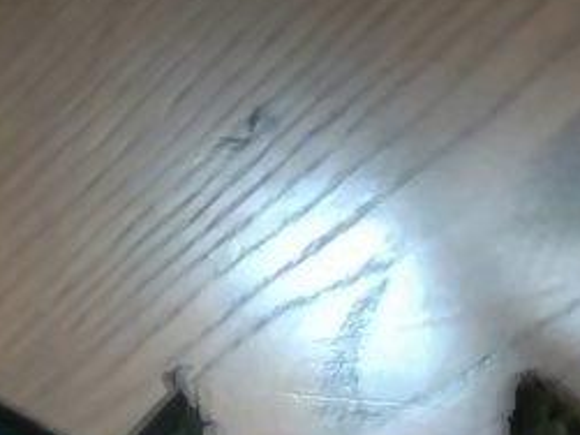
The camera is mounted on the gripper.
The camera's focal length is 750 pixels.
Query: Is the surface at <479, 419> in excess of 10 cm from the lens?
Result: yes
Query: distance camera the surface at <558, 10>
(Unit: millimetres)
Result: 186 mm
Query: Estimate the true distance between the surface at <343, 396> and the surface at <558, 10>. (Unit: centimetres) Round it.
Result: 13 cm
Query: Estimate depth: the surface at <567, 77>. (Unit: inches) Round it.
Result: 8 in
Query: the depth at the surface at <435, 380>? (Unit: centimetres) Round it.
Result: 23 cm
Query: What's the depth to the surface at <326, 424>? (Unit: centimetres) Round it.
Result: 24 cm
